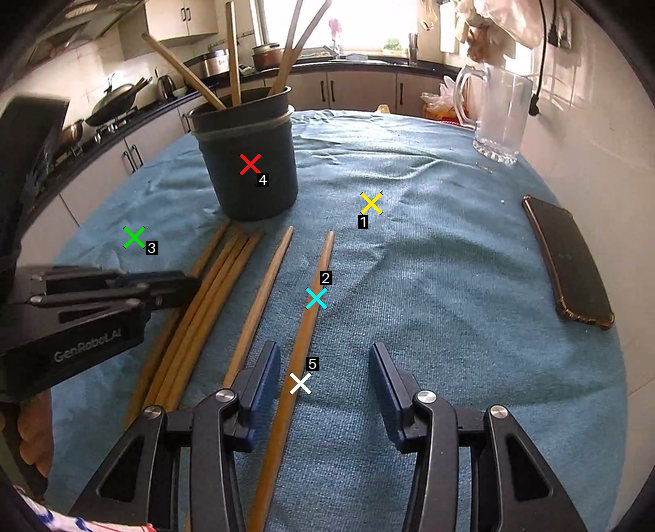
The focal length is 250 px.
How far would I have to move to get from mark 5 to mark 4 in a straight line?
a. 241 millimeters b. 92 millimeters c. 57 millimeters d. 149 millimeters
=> d. 149 millimeters
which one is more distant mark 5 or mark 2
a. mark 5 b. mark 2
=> b. mark 2
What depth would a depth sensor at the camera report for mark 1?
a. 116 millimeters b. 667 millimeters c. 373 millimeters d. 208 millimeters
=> d. 208 millimeters
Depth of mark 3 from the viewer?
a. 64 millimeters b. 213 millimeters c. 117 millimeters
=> b. 213 millimeters
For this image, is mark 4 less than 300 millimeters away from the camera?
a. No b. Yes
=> b. Yes
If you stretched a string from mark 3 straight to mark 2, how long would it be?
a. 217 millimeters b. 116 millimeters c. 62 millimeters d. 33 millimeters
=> a. 217 millimeters
